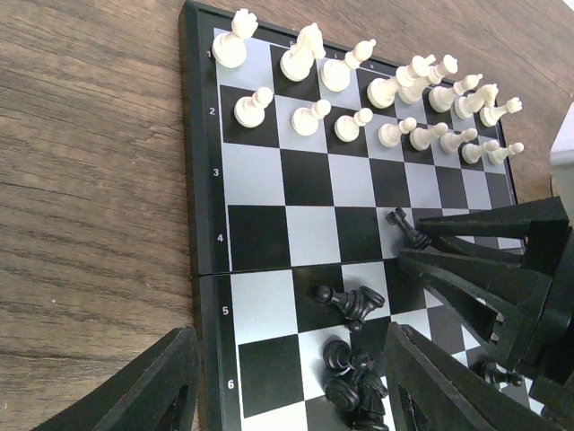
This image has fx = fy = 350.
the black pawn at (417, 240) sideways distance from gripper:
0.08 metres to the right
tool tip to the black-and-grey checked chessboard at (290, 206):
0.10 metres
the black pawn at (417, 240) along-axis offset from the jaw tips:
0.12 metres
